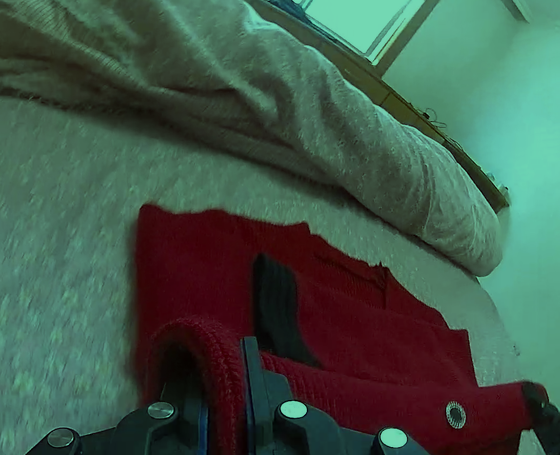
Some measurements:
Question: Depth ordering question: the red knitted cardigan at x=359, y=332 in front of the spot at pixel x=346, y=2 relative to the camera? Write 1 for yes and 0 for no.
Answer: 1

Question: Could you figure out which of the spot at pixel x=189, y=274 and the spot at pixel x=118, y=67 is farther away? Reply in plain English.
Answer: The spot at pixel x=118, y=67 is the more distant one.

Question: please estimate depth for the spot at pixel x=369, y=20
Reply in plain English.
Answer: Around 224.9 centimetres.

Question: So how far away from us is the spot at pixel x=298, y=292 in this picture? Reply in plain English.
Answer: The spot at pixel x=298, y=292 sits about 26.0 centimetres away.

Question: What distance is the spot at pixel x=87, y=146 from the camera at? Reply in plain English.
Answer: Estimated at 27.6 centimetres.

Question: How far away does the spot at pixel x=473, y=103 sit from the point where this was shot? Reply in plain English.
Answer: Looks like 233.3 centimetres.

